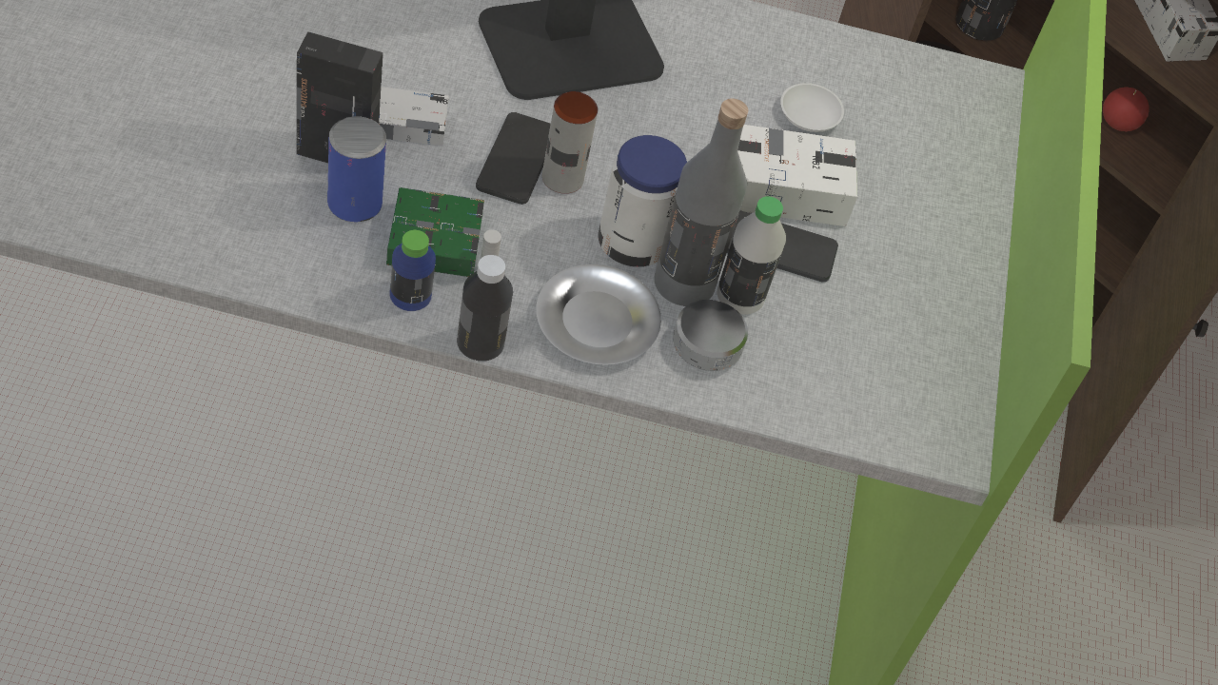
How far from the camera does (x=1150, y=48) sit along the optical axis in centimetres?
282.2

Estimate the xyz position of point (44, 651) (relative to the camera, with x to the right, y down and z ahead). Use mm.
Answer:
(-845, 462, 2631)

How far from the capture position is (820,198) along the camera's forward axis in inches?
86.15

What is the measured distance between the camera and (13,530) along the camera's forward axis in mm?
2742

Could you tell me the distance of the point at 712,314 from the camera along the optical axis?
81.34 inches

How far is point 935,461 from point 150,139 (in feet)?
3.348

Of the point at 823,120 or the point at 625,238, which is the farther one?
the point at 823,120

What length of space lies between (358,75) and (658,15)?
538 mm

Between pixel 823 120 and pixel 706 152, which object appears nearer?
pixel 706 152

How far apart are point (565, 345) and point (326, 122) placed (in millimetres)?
400

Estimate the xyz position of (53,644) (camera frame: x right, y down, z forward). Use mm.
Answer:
(-834, 454, 2639)

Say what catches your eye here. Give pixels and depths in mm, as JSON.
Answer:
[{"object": "bottle", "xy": [753, 258], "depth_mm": 2036}]

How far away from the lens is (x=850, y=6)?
3.204 meters

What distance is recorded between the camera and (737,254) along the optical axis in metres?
2.047

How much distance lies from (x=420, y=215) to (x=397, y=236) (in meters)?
0.043

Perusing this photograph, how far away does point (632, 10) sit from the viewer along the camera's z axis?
2.396 metres

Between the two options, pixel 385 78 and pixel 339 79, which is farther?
pixel 385 78

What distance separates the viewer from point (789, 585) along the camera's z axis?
2.886m
